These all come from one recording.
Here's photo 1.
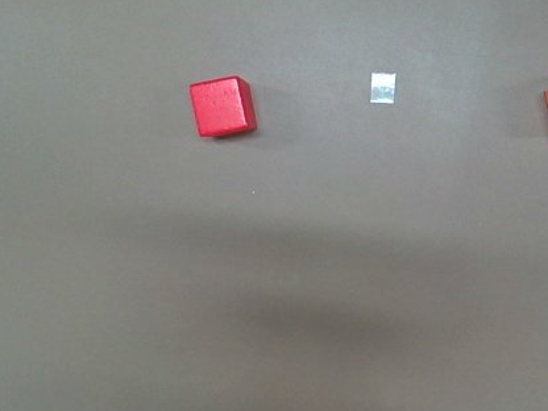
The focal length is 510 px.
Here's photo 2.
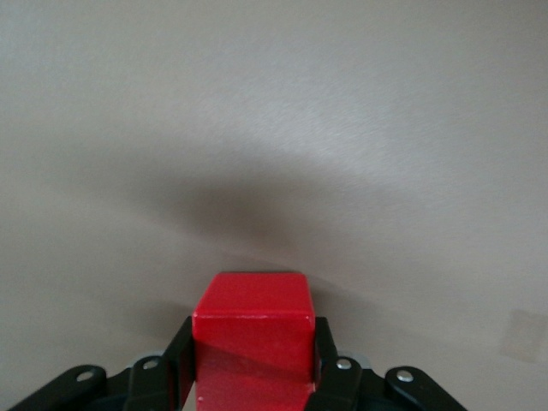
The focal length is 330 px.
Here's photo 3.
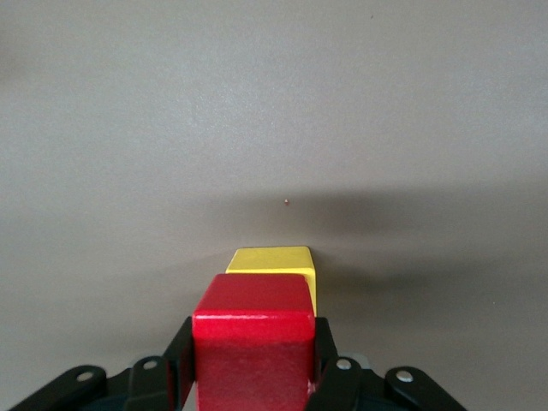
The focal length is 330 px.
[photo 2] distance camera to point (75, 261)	18.4cm.
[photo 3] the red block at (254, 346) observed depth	13.5cm.
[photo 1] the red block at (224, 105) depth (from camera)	50.6cm.
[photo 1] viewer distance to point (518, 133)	50.8cm.
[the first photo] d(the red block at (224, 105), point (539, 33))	31.9cm.
